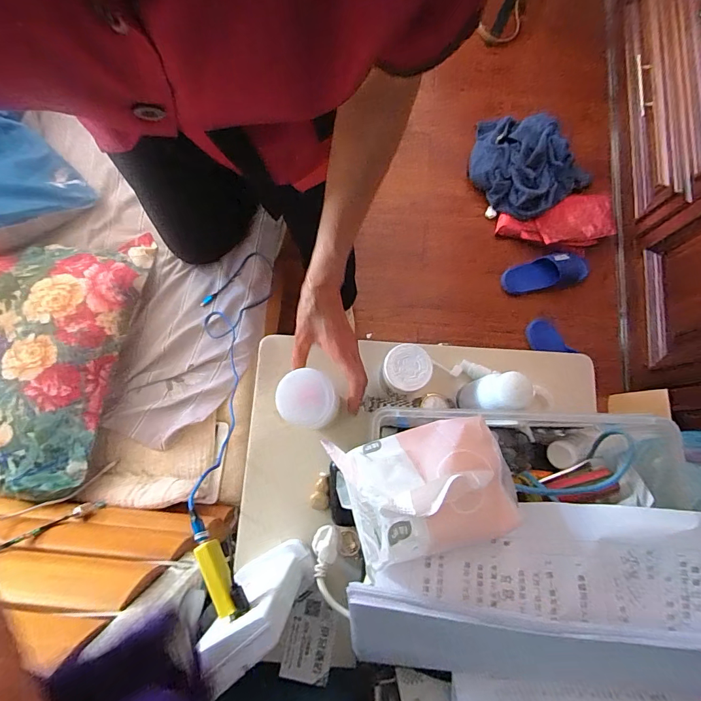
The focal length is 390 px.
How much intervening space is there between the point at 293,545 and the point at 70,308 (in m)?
0.520

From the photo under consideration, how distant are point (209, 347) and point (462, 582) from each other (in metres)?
0.539

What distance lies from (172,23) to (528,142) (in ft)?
4.165

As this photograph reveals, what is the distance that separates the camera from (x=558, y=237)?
120.1cm

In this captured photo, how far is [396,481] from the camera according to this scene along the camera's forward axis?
28.0cm

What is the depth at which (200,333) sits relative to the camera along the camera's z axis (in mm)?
694

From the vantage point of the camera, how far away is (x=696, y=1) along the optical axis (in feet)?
3.243

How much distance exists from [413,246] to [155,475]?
0.947 m

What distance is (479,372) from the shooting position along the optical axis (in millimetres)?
495

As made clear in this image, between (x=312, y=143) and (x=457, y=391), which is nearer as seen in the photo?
(x=312, y=143)

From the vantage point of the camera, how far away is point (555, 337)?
1.101 meters

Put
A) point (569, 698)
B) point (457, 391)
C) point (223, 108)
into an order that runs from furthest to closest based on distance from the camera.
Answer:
point (457, 391) → point (569, 698) → point (223, 108)

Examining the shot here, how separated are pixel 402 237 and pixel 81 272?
0.877m

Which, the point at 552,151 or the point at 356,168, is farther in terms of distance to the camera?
the point at 552,151

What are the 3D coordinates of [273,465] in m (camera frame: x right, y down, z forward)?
(-0.096, 0.144, 0.489)

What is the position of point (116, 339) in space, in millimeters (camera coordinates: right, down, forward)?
(-389, -19, 650)

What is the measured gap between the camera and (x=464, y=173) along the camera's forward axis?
4.138ft

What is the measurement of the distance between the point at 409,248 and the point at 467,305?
9.97 inches

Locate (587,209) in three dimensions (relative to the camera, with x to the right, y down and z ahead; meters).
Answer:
(0.738, -0.439, 1.221)

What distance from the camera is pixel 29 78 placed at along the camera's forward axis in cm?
21.1

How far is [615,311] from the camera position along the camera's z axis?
1210 millimetres

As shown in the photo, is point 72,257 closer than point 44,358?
No

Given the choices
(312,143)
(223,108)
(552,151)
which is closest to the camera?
(223,108)
